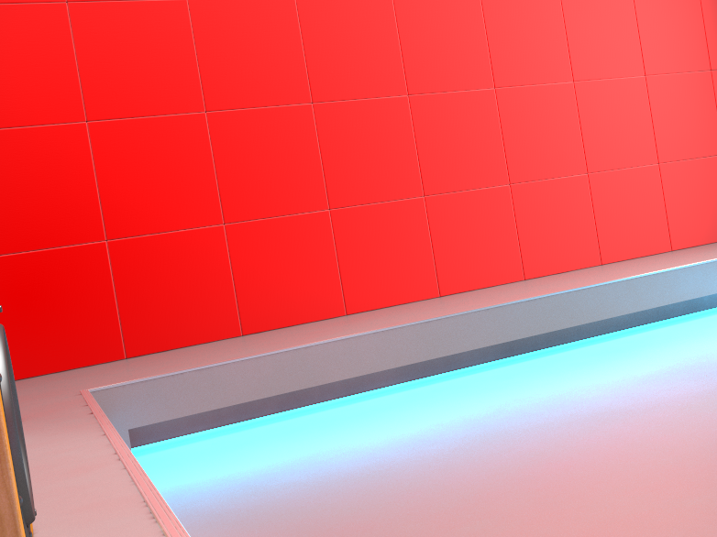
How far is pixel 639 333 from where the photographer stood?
3493mm

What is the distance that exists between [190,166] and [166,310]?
63cm

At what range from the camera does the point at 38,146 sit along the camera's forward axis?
3.31 m

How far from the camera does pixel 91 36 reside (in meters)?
3.40

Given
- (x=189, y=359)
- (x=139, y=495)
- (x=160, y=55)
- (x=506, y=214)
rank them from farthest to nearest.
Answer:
(x=506, y=214) → (x=160, y=55) → (x=189, y=359) → (x=139, y=495)

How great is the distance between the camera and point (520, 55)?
13.8 feet

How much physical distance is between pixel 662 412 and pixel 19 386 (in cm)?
225

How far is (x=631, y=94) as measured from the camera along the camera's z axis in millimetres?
4476

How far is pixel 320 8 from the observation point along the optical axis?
149 inches

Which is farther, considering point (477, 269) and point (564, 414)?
point (477, 269)

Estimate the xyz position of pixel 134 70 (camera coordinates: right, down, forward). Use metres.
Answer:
(-0.95, -0.84, 3.46)

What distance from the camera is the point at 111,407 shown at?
2.62 m

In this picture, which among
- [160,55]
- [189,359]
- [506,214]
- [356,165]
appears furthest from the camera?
[506,214]

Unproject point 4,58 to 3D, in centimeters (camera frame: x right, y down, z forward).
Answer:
(-142, -84, 327)

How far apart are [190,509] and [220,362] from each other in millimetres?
807

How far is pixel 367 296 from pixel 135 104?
1342 mm

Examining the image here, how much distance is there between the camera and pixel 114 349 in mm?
3399

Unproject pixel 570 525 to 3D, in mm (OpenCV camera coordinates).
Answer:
(392, 474, 1499)

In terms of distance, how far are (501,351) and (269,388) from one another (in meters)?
1.09

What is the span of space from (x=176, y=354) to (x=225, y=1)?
1.58 meters

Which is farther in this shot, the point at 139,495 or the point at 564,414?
the point at 564,414

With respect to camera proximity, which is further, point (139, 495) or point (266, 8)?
point (266, 8)

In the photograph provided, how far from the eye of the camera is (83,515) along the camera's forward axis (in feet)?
3.90
